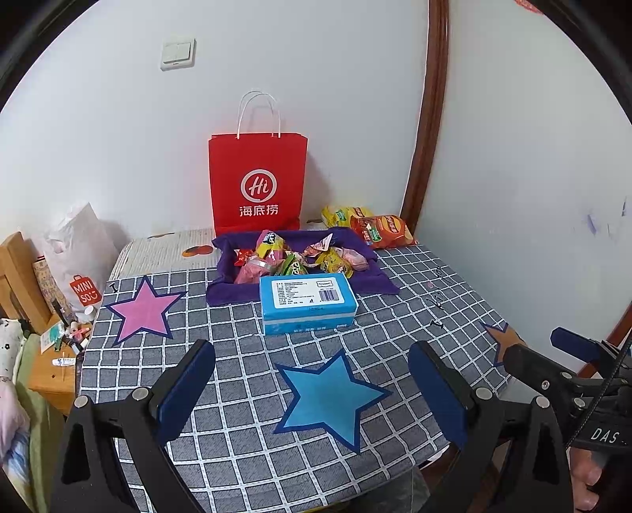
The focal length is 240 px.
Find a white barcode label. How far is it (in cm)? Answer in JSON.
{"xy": [315, 291], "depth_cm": 40.5}
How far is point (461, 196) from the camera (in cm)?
66.4
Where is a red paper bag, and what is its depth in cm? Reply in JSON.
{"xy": [257, 171], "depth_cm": 50.9}
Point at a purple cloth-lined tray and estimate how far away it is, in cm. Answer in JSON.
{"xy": [371, 280], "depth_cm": 49.0}
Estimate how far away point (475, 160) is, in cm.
57.1
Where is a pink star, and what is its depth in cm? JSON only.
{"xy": [143, 312], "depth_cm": 38.3}
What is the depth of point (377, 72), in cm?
53.4
